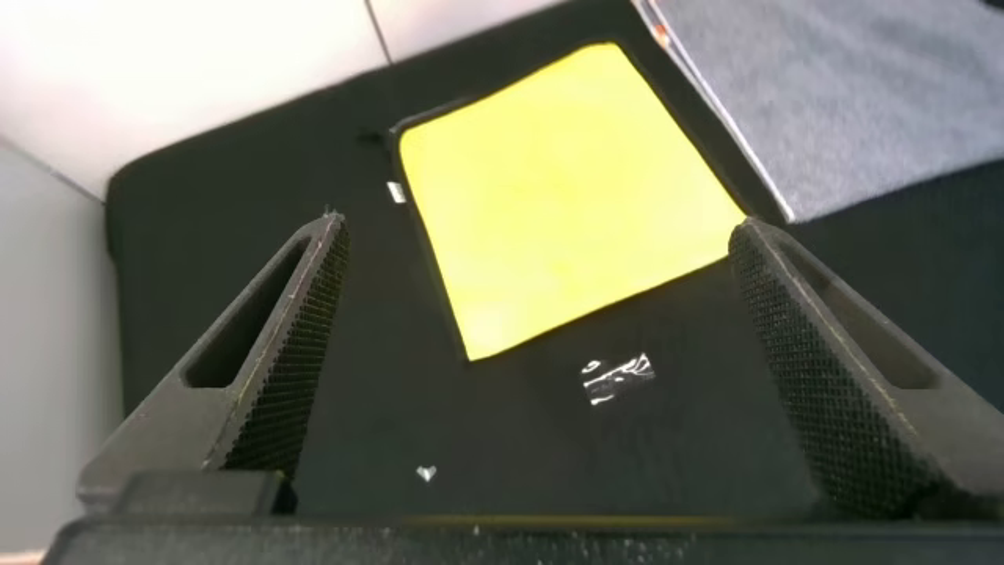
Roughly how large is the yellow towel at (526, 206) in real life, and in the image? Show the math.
Actual size ≈ 27.9 cm
Edge pixels: (431, 246), (688, 138)
Size in the image = √((688 − 431)² + (246 − 138)²) = 279 px
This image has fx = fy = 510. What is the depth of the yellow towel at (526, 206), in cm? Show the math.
Distance = focal length × actual size / size in the image = 510 × 27.9 / 279 = 51.0 cm
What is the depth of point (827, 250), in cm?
45.4
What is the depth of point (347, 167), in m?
0.556
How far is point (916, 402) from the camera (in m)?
0.072
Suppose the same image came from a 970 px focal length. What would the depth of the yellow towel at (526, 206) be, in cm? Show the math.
Distance = focal length × actual size / size in the image = 970 × 27.9 / 279 = 97.0 cm
